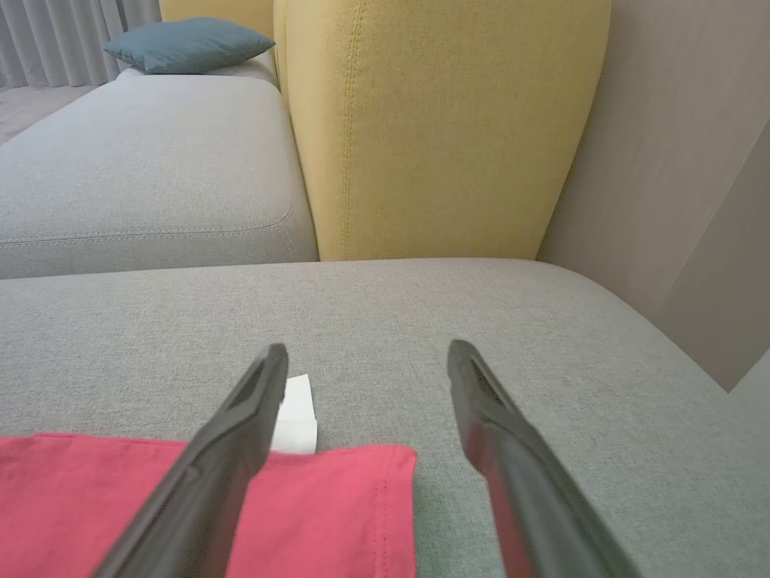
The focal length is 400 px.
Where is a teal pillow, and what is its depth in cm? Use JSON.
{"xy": [186, 43], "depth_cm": 129.7}
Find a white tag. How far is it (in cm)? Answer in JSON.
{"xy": [295, 425], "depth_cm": 22.1}
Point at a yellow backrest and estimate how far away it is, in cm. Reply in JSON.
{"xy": [441, 122], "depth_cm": 40.8}
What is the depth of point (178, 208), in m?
0.51
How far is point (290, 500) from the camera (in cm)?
18.5
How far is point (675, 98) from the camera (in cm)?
36.6
